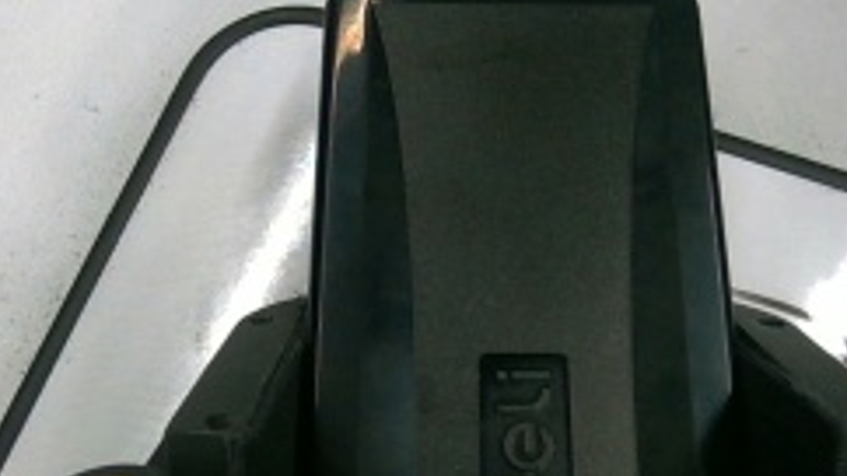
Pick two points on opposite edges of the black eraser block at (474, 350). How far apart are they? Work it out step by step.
True span ~ 4.4 cm
Endpoints: (313, 350), (729, 350)
Span in pixels = 729 - 313 = 416 px
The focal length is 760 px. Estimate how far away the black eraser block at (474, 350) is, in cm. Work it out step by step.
Distance from the camera = focal length * true span / span in pixels = 760 * 4.4 / 416 = 8.0 cm
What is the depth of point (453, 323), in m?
0.081
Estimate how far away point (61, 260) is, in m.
0.131
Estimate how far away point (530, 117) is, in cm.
8.7
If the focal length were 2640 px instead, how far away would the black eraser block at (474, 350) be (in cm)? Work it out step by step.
Distance from the camera = focal length * true span / span in pixels = 2640 * 4.4 / 416 = 27.9 cm
